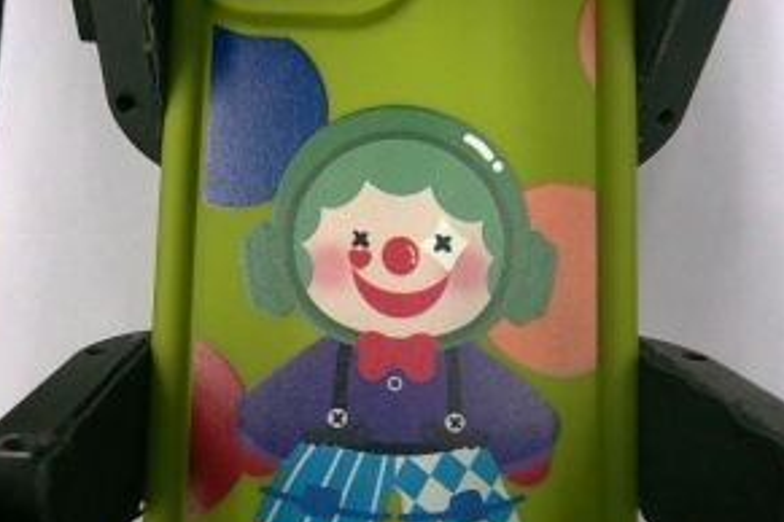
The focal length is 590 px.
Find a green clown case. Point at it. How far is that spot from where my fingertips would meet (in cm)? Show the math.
Where the fingertips would meet: pixel (372, 354), depth ≈ 11.2 cm
Green clown case: pixel (392, 474), depth ≈ 7.9 cm
Forward = object depth - fingertip depth = 7.9 - 11.2 = -3.3 cm
Right of the fingertips ≈ 0.0 cm
Down from the fingertips ≈ 1.4 cm
Total distance = √(forward² + right² + down²) = √((-3.3)² + 0.0² + 1.4²) = 3.6 cm
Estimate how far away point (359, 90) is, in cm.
8.4
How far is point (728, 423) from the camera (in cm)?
6.3
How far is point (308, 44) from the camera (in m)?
0.08
